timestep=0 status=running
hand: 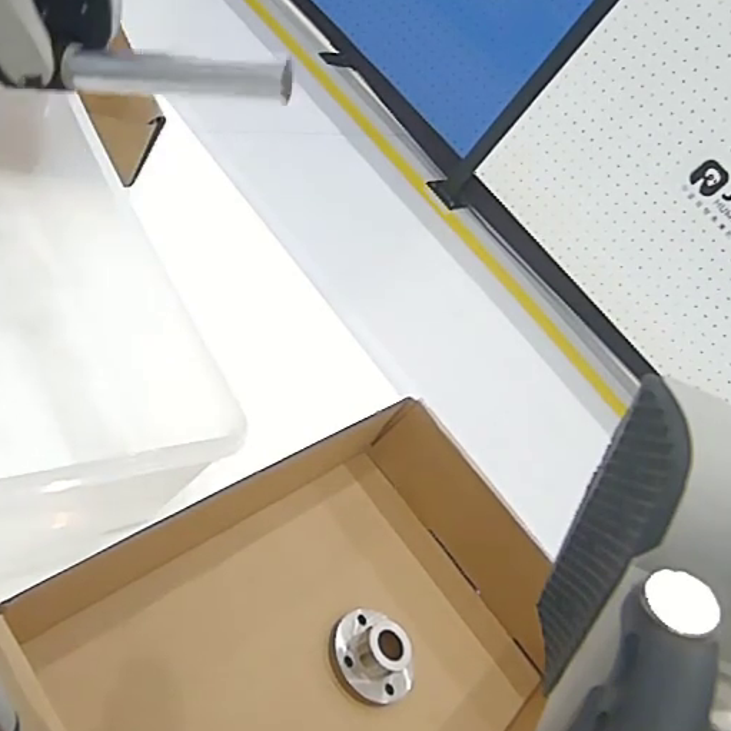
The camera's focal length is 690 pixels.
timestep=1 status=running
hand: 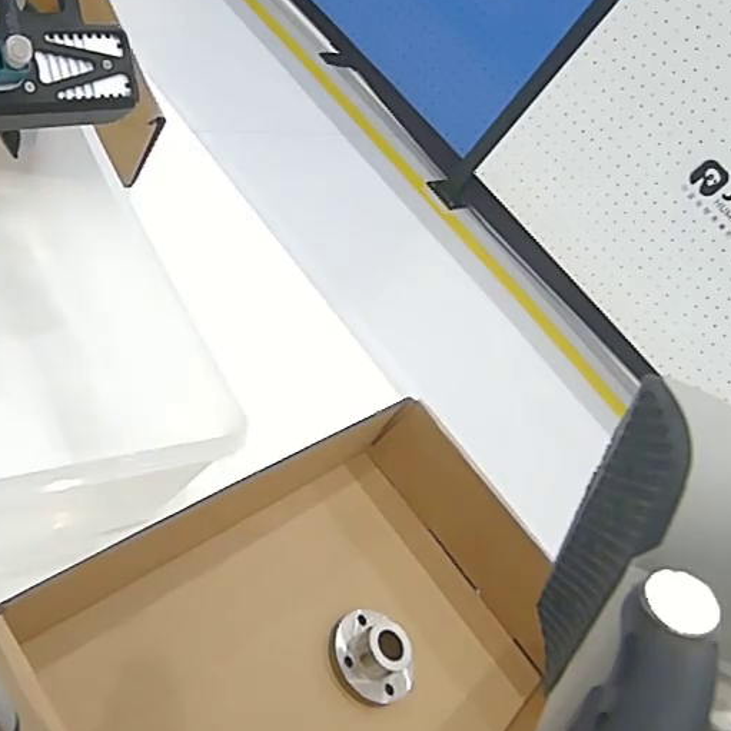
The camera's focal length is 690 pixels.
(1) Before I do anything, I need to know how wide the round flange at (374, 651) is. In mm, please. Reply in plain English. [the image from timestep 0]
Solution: The real-world width of the round flange at (374, 651) is close to 45mm.
